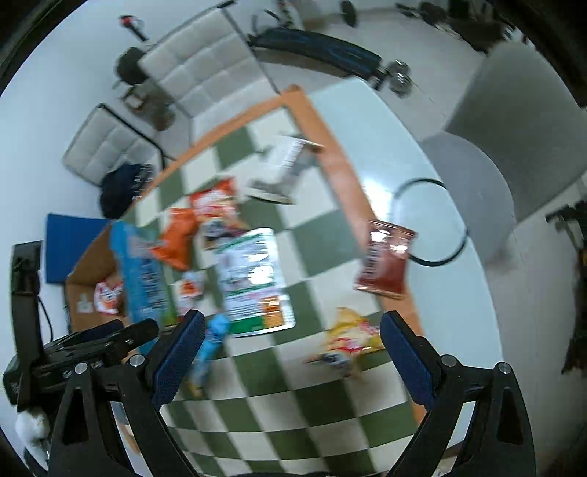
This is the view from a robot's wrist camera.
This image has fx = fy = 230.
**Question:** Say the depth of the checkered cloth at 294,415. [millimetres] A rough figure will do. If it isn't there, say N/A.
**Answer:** 293 millimeters

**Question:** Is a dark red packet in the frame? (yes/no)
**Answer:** yes

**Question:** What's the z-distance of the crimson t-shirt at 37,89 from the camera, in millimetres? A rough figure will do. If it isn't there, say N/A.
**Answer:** N/A

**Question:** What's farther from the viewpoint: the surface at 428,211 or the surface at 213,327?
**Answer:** the surface at 213,327

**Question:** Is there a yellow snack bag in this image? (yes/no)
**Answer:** yes

